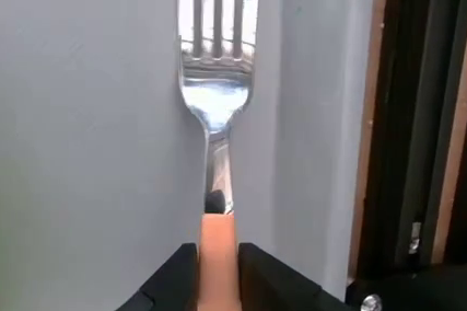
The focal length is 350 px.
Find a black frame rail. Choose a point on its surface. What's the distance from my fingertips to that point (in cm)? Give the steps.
Where the fingertips would meet: at (222, 255), depth ≈ 10.9 cm
Black frame rail: at (427, 23), depth ≈ 12.4 cm
Forward = object depth − fingertip depth = 12.4 − 10.9 = 1.5 cm
Right of the fingertips ≈ 7.4 cm
Down from the fingertips ≈ -7.9 cm
Distance = √(forward² + right² + down²) = √(1.5² + 7.4² + (-7.9)²) = 10.9 cm
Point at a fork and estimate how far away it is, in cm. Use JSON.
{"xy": [218, 26], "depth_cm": 11.0}
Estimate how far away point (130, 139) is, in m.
0.118
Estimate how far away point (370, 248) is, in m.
0.145
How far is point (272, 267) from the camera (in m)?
0.085
